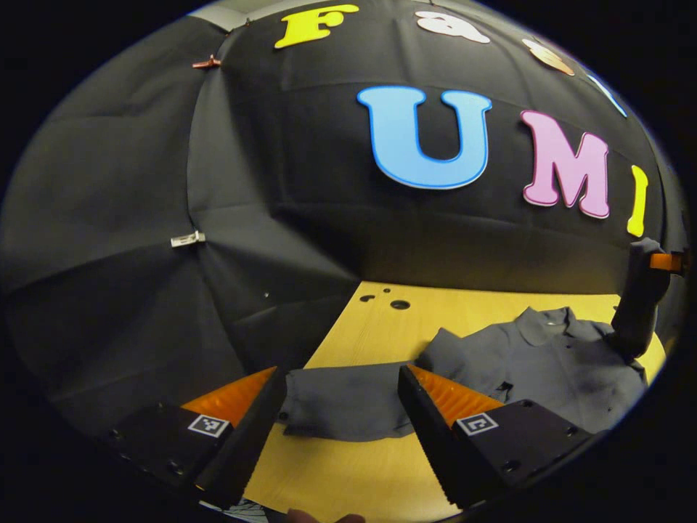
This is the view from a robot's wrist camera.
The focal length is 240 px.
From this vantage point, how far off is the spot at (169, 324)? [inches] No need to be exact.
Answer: About 17 inches
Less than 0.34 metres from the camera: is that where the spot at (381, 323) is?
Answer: Nope
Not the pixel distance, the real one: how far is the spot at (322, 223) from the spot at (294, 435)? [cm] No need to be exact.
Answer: About 58 centimetres
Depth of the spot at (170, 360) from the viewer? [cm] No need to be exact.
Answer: About 41 centimetres
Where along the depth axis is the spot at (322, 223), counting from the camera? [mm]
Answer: About 651 millimetres
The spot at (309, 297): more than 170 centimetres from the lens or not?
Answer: Nope
